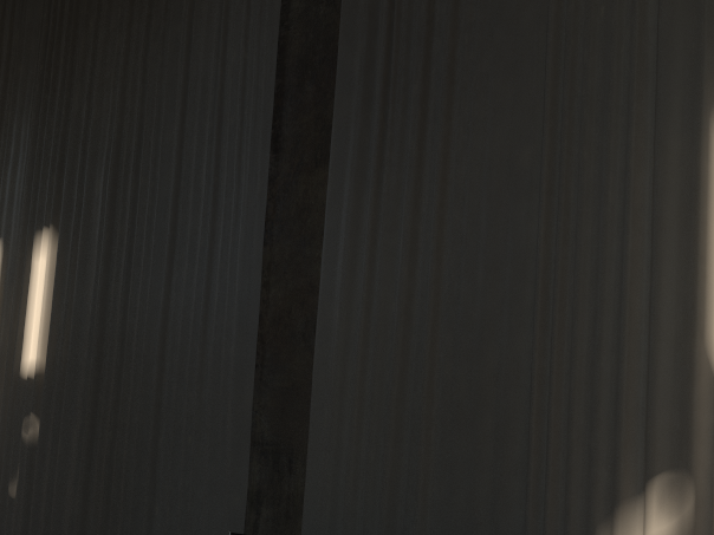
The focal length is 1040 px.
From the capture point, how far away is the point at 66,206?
13.9 m

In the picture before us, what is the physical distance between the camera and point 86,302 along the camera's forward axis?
13186 millimetres

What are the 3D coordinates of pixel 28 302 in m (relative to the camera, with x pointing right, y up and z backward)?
(-4.42, -0.49, -14.15)

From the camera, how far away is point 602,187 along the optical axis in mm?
8129

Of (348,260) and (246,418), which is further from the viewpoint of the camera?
(246,418)

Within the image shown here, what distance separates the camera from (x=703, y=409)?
284 inches

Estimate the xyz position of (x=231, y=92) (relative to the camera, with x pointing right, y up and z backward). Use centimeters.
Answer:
(-139, 193, -1175)

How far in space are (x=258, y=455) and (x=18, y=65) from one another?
7970 mm

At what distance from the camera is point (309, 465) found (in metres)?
9.85

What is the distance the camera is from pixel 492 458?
27.6 feet

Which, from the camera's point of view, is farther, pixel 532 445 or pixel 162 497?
pixel 162 497

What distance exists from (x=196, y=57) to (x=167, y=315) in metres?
3.06

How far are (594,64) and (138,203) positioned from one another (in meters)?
6.27

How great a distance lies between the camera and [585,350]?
7983 mm

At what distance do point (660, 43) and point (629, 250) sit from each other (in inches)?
63.4

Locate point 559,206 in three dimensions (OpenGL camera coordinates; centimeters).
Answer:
(163, 49, -834)

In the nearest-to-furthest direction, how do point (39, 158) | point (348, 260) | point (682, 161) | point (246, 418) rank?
point (682, 161) → point (348, 260) → point (246, 418) → point (39, 158)

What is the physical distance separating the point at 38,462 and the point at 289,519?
15.0ft

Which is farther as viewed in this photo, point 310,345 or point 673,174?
point 310,345

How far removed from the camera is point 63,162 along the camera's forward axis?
14209 millimetres

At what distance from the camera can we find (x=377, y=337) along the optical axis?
9.49 metres

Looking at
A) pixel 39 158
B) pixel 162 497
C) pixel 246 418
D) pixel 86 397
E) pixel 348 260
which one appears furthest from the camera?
pixel 39 158

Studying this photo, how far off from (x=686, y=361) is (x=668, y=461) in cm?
72
